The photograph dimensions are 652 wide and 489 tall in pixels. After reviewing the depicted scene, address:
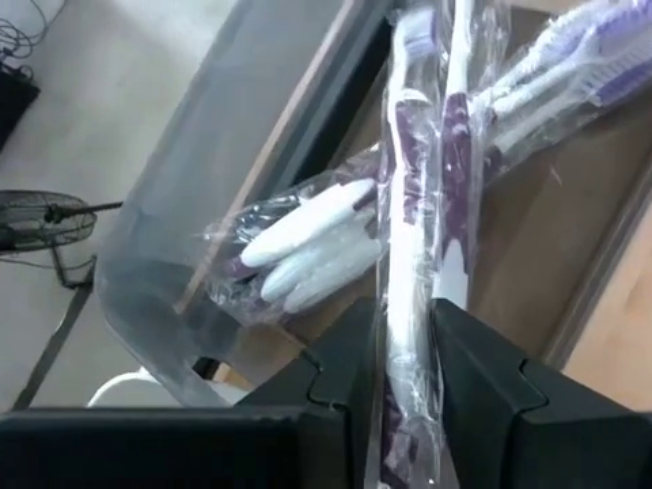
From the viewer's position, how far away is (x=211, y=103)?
0.17 meters

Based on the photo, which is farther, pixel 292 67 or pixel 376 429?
pixel 292 67

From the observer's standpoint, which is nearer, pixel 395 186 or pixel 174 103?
pixel 395 186

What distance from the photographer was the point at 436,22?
0.14m

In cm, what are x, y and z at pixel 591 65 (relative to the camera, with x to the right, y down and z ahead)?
(9.1, -6.1, 14.2)

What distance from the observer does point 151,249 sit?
0.17 m

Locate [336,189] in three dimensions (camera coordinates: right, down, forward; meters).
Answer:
(0.004, -0.021, 0.167)

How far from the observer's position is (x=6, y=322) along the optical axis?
73.38 inches

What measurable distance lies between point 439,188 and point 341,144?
0.10 metres

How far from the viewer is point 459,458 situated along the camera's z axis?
80 mm

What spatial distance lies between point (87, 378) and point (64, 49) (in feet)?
5.37

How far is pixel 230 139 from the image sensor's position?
0.18 m

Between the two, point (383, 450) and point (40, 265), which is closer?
point (383, 450)

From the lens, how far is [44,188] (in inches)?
79.79

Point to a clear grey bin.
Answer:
(188, 190)

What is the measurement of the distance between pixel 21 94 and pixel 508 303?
8.751 ft

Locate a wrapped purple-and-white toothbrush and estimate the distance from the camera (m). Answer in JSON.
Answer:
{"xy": [408, 232], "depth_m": 0.108}

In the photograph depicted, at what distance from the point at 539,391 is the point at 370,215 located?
4.67 inches

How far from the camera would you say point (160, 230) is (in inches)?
6.76
